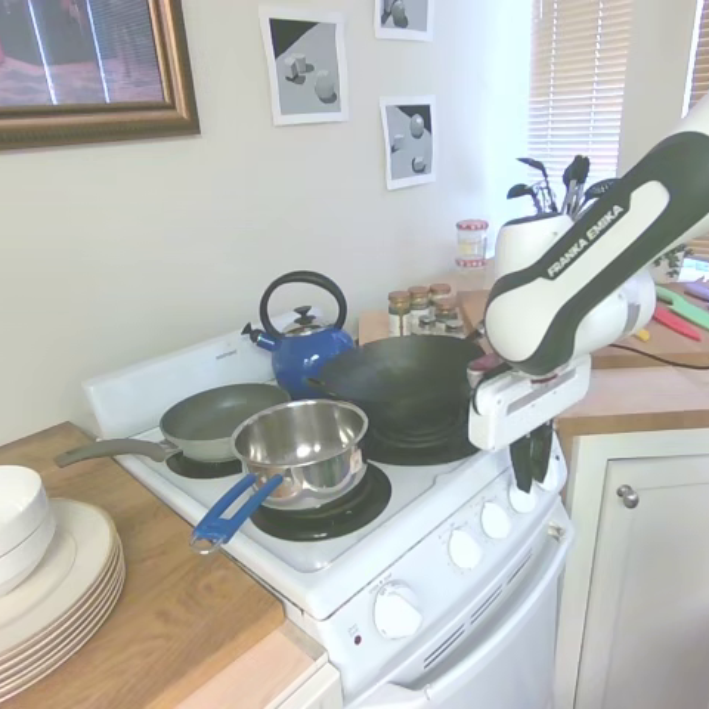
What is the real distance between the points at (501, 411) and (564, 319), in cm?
18.7
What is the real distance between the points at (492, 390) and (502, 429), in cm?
4.9
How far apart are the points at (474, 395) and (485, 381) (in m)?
0.02
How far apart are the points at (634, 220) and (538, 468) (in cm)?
40.8
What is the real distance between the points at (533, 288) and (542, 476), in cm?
33.9
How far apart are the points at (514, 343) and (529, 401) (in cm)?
18.2
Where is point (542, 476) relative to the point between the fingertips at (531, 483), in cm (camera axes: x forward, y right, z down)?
-0.7, 1.3, -1.1
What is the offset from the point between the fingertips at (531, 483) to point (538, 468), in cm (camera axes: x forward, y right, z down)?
-0.9, 0.7, -2.1
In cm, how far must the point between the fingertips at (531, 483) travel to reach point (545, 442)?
6.3
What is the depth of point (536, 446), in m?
0.74
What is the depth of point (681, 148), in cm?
39.7
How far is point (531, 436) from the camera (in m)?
0.71
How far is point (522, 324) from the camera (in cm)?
51.8
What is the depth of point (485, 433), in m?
0.66
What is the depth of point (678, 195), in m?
0.40
